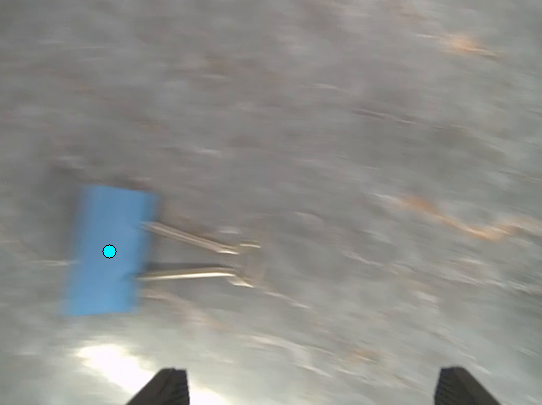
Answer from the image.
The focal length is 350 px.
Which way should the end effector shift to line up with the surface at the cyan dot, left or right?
Left.
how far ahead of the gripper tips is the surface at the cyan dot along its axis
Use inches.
2.4 in.
